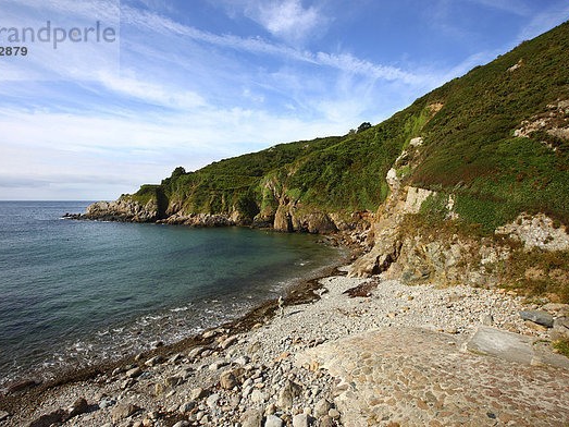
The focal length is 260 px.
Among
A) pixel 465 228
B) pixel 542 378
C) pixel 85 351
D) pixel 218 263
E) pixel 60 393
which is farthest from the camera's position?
pixel 218 263

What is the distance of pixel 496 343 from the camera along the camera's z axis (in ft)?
38.1

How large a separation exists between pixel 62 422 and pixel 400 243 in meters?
29.3

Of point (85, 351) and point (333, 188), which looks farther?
point (333, 188)

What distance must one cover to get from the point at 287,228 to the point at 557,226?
58.4 m

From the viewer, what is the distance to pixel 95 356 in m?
16.3

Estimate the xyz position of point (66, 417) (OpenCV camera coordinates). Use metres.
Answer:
(-9.49, 8.89, 11.03)

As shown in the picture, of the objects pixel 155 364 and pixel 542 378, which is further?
pixel 155 364

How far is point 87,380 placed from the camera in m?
14.1

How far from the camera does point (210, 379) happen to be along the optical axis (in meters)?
12.7

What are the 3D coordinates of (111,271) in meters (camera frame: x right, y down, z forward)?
(-23.15, 7.79, 33.92)

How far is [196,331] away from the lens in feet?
63.5

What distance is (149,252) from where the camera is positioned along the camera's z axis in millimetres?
46376

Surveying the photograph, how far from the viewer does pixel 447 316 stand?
52.1ft

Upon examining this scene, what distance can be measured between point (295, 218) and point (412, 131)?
121 ft

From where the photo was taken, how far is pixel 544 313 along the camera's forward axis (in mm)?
13639

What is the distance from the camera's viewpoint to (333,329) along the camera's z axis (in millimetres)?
16456

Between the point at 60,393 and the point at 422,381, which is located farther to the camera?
the point at 60,393

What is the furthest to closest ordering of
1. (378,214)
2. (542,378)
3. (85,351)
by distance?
(378,214)
(85,351)
(542,378)

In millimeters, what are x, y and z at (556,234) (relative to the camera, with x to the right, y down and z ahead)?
(18719, 1467, 17823)

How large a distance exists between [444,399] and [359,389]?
9.21 feet

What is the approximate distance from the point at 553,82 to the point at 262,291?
43.5 meters

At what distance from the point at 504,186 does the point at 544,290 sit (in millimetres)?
10692
